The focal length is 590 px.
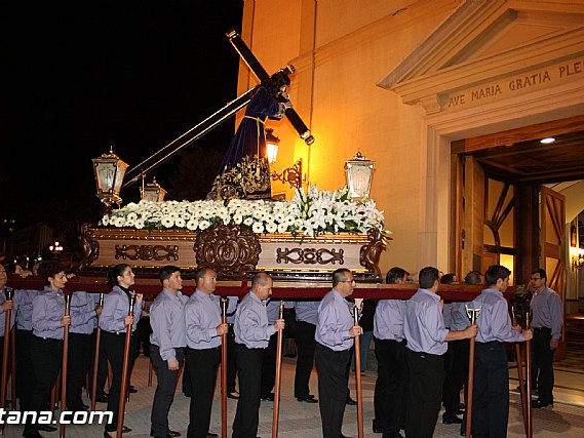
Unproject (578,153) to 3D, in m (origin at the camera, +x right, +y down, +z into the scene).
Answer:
(6.23, -1.43, 12.94)

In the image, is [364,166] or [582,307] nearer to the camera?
[364,166]

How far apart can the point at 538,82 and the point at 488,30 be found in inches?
56.9

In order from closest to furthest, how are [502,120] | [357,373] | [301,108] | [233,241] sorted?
1. [357,373]
2. [233,241]
3. [502,120]
4. [301,108]

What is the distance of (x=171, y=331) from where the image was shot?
21.4 feet

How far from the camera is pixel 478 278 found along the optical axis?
8360 mm

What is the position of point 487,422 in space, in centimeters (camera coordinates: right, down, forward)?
(224, 234, 683)

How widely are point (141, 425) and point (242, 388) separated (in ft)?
6.03

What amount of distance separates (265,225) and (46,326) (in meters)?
3.05

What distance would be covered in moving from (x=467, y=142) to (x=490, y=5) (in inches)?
106

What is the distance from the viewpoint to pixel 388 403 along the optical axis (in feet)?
24.0

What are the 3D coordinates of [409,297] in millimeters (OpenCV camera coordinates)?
(1378, 931, 6989)

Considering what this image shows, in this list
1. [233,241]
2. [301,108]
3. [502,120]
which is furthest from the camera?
[301,108]

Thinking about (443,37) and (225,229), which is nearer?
(225,229)

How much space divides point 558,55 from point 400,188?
4.03 metres

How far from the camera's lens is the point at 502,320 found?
6.68 meters

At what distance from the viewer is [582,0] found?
930 centimetres

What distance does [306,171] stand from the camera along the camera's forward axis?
50.3 feet

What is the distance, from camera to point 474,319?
6379 mm

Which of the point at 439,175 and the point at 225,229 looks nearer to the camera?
the point at 225,229

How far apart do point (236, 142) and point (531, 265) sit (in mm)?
8216

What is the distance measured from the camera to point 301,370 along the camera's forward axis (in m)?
9.29

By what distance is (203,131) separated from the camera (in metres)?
11.7
